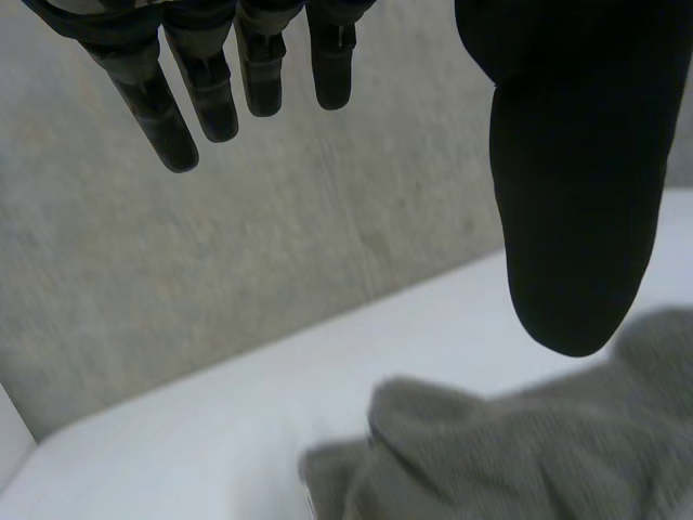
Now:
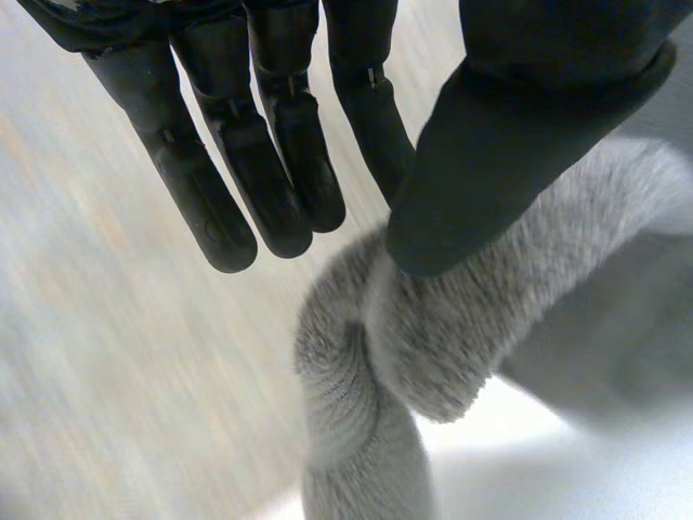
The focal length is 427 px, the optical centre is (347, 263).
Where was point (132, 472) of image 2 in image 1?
[83, 305]
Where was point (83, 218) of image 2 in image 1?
[63, 72]
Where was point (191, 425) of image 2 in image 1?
[138, 277]
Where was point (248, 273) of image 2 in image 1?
[210, 159]
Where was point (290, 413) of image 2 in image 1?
[226, 286]
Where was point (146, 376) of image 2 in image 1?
[105, 228]
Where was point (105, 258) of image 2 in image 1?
[80, 115]
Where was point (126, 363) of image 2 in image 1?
[88, 213]
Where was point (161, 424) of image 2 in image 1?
[113, 271]
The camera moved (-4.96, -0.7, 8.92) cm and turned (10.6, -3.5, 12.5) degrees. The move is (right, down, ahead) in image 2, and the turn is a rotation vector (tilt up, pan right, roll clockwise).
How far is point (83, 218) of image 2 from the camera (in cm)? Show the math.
In image 1: (63, 72)
Lens distortion: small
Corrected for the turn = (63, 72) rotated by (-10.6, 3.5, -12.5) degrees = (88, 221)
Parallax in x = 88 - 83 = 5 px, too small to triangulate
Estimated depth ≈ 52.7 cm
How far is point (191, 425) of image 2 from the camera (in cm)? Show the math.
In image 1: (138, 277)
Lens distortion: small
Corrected for the turn = (138, 277) rotated by (-10.6, 3.5, -12.5) degrees = (180, 398)
Parallax in y = 398 - 425 = -27 px
Pixels from centre = 398 - 263 = 135 px
Depth = (focal length · move down - pixels from centre · move ahead) / parallax = (427 · (-0.7) - 135 · 8.92) / (-27) = (-298.9 - 1204.2) / (-27) = -1503.1 / (-27) = 55.7 cm
